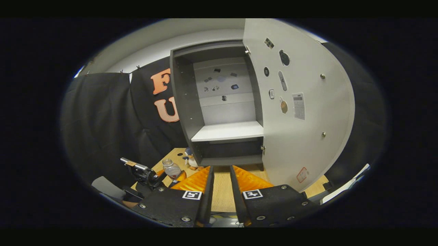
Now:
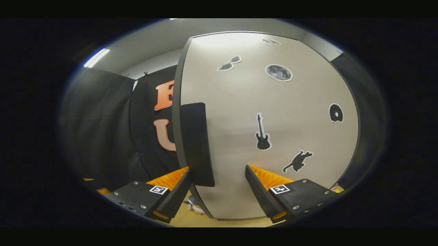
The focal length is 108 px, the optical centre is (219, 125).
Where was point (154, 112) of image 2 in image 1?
[153, 96]
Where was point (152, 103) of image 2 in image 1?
[150, 89]
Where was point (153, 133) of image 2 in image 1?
[155, 111]
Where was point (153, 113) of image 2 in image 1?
[153, 96]
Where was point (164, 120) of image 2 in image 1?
[162, 100]
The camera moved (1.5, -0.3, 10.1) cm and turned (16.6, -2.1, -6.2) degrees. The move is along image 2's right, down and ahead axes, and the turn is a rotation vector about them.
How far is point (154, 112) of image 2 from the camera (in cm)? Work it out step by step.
Same point in image 1: (153, 96)
Lens distortion: too large to triangulate
Estimated depth ~ 90.1 cm
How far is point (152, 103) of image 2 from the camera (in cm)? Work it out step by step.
Same point in image 1: (150, 89)
Lens distortion: too large to triangulate
Estimated depth ~ 91.3 cm
